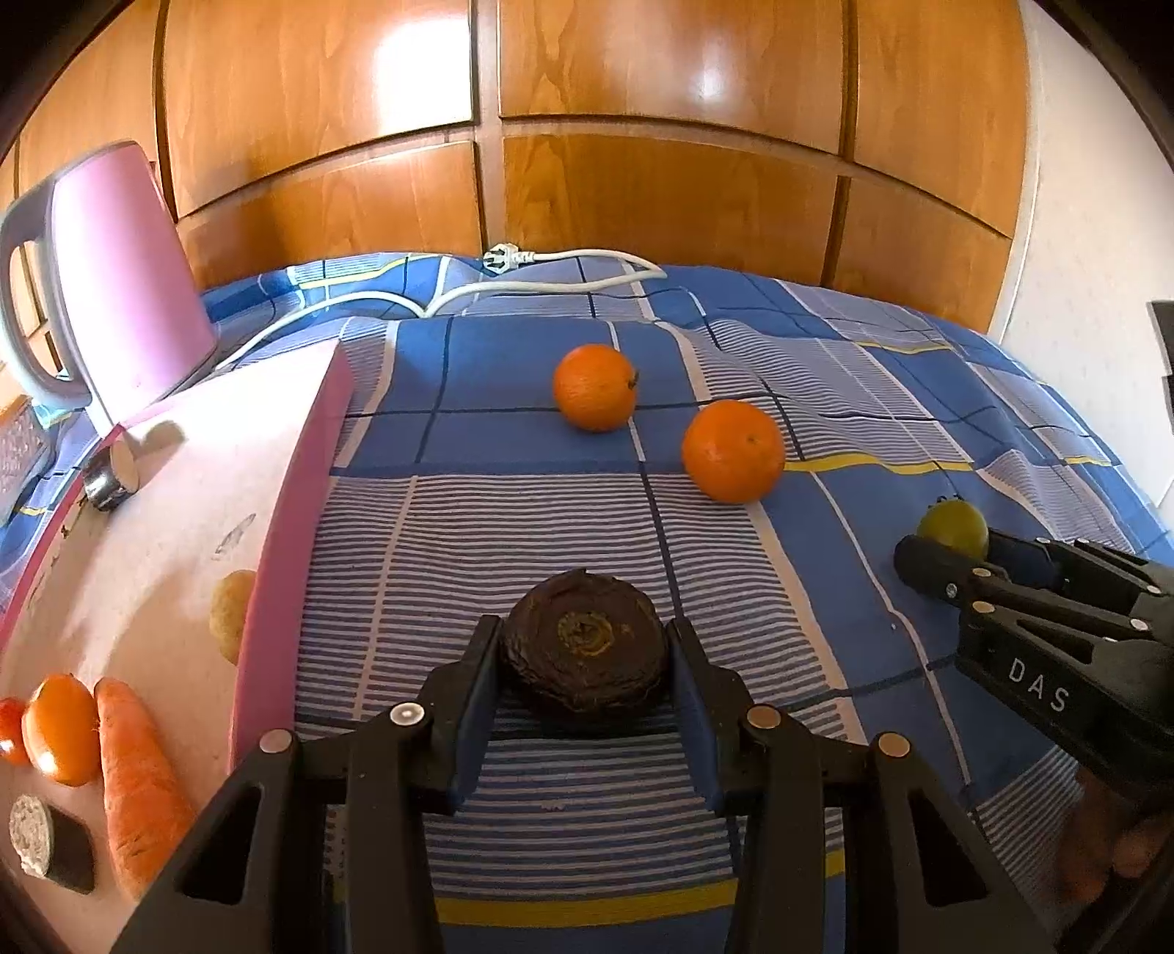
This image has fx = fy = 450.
[request] From the viewpoint of the camera, is the dark brown round fruit located at (585, 643) to the right or left of the potato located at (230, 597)?
[reply] right
[request] To bring the orange fruit located at (731, 448) to the potato, is the motion to the right or to the left in the image?
[reply] left
[request] Is the dark brown round fruit located at (585, 643) too wide relative to a 2.4 in gripper opening? Return a boolean.
[reply] false
[request] In comparison to the dark brown round fruit located at (585, 643), how is the orange fruit located at (731, 448) placed relative to the camera: farther or closer?
[reply] farther
[request] versus the orange fruit located at (731, 448), is the potato farther or closer in camera depth?
[reply] closer
[request] Which direction on screen, down or up, brings the orange fruit located at (731, 448) to the potato?
[reply] down
[request] In the image, is the dark brown round fruit located at (585, 643) up or down from the orange fruit located at (731, 448)?
[reply] down
